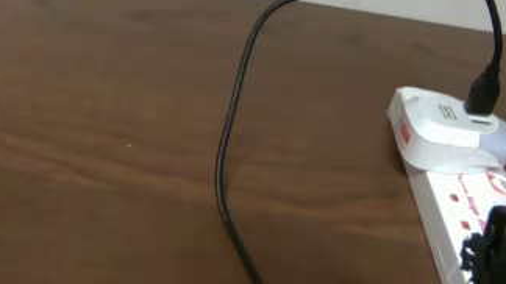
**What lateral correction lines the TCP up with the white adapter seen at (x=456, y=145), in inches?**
With respect to the gripper tips, the lateral displacement of the white adapter is 6.2 inches to the right.

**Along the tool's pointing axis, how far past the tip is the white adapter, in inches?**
To be level with the white adapter, the gripper must still advance 8.2 inches.

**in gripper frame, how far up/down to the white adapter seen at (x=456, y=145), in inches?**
The up/down offset of the white adapter seen at (x=456, y=145) from the tool axis, in the gripper frame, is 4.2 inches down.

